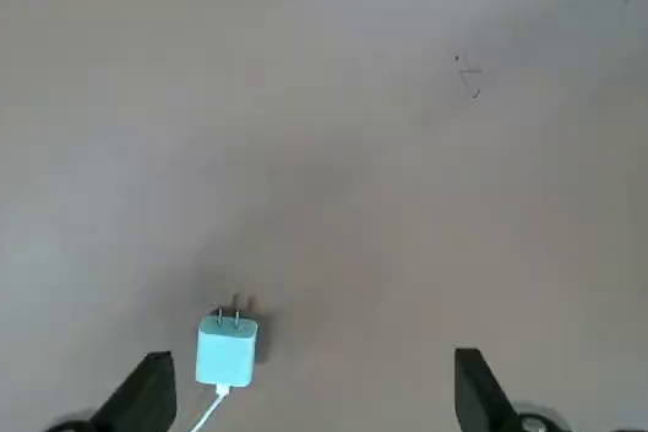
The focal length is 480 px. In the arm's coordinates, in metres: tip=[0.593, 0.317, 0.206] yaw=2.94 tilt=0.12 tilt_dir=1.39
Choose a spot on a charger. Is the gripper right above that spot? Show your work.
Charger: at (227, 338)
Going straight down, the gripper lands at: (333, 196)
Offset right in the image ≈ -0.079 m
Offset up in the image ≈ -0.100 m
Image right, in the arm's axes = (cos(yaw), sin(yaw)) = (cos(2.94), sin(2.94)) = (-0.980, 0.200)
Image up, in the arm's axes = (-sin(yaw), cos(yaw)) = (-0.200, -0.980)
Move = offset right · image right + offset up · image up = -0.079 · (-0.980, 0.200) + (-0.100) · (-0.200, -0.980) = (0.097, 0.082) m
Goal = tip + move = (0.593, 0.317) + (0.097, 0.082) = (0.690, 0.399) m
Distance to move = √(0.097² + 0.082²) = 0.127 m
Lined up (within 0.02 m)? 0.127 ≥ 0.02, so no
